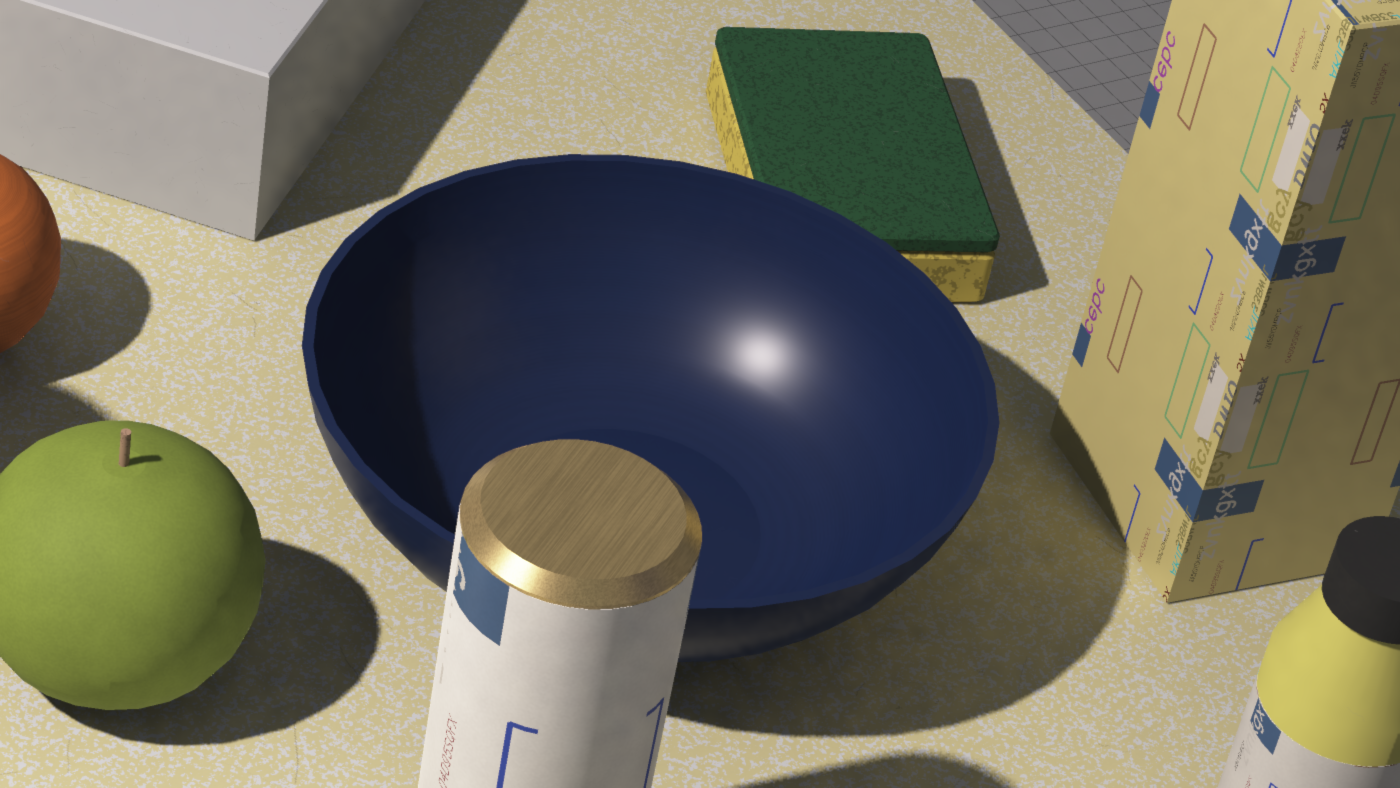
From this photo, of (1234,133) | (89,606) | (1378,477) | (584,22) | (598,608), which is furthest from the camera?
(584,22)

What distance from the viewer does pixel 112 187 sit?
3.473 ft

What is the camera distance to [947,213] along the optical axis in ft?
3.52

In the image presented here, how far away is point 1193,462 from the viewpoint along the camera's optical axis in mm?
970

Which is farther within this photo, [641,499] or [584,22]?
[584,22]

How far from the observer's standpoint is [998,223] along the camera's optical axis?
3.669 ft

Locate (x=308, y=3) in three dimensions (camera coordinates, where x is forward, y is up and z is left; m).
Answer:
(1.047, 0.113, 0.113)

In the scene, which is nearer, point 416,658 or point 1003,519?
point 416,658

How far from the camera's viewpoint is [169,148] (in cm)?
104.4

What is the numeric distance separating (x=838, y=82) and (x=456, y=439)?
0.20 m

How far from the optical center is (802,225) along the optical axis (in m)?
1.01

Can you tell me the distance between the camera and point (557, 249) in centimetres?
101.8

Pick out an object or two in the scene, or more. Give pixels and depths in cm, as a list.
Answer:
- sponge (858, 140): 109.6 cm

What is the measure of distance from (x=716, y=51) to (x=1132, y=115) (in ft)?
5.52

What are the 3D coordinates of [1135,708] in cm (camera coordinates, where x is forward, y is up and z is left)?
(96.1, -8.3, -11.5)

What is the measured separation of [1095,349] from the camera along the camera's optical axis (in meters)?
1.01

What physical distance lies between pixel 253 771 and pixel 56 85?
24.5 centimetres

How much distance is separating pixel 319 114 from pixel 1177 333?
274 mm
